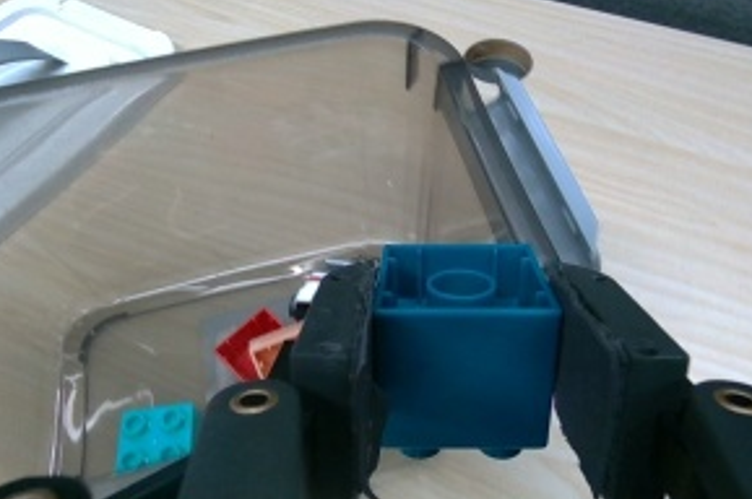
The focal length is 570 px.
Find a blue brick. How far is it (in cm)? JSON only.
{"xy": [464, 310], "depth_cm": 8.9}
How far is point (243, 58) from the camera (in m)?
0.22
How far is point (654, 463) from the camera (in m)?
0.07
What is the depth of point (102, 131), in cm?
23.2
